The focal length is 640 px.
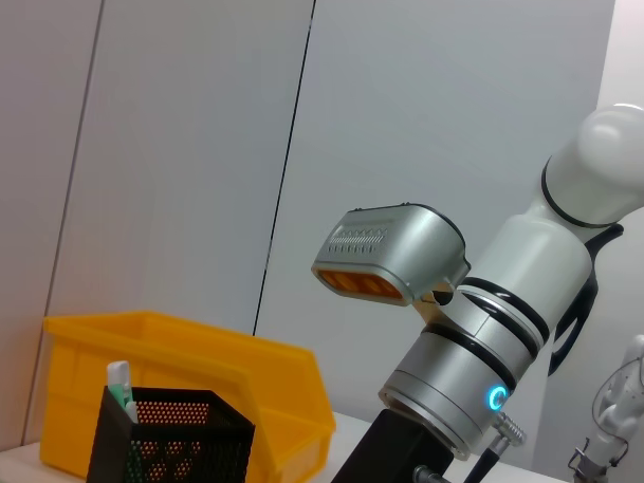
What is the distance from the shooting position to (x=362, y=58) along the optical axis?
92.7 centimetres

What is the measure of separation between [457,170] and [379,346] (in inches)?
10.39

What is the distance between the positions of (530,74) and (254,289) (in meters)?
0.48

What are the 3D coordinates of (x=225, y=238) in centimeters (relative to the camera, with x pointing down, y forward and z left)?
(-0.4, 82.9, 12.4)

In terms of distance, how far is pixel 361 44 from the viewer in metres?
0.93

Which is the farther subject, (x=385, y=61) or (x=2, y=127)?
(x=385, y=61)

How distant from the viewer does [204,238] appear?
2.568 feet

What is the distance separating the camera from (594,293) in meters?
2.18

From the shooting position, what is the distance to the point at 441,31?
2.940 ft

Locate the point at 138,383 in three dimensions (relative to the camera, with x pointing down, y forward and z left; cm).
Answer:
(10.9, 49.4, 14.1)

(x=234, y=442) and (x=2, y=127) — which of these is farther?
(x=2, y=127)

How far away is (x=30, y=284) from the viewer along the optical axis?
54.0 centimetres

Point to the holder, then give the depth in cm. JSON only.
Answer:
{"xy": [166, 441], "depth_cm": 34.5}

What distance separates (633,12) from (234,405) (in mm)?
2406

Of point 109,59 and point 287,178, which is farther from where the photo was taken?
point 287,178

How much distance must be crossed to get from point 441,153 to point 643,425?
1.76 m

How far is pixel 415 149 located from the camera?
0.90m

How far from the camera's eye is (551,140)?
848 mm
